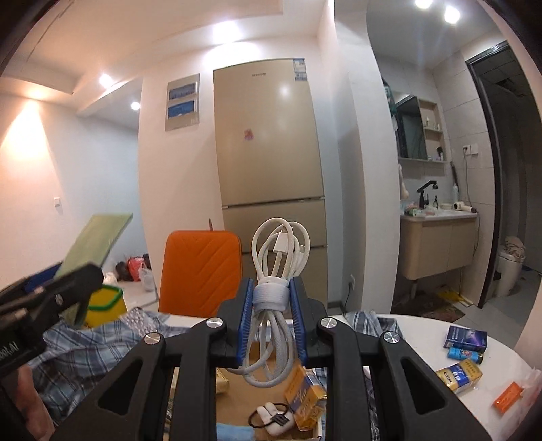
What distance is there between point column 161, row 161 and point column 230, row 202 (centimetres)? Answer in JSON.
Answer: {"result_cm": 96.4}
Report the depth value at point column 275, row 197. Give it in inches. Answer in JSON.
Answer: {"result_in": 39.7}
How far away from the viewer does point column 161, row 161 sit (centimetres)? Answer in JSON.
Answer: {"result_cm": 150.9}
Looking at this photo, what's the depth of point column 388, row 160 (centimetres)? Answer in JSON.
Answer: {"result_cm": 101.3}
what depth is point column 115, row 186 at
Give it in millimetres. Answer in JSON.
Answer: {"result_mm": 2445}
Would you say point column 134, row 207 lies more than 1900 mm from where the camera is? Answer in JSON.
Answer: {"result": true}
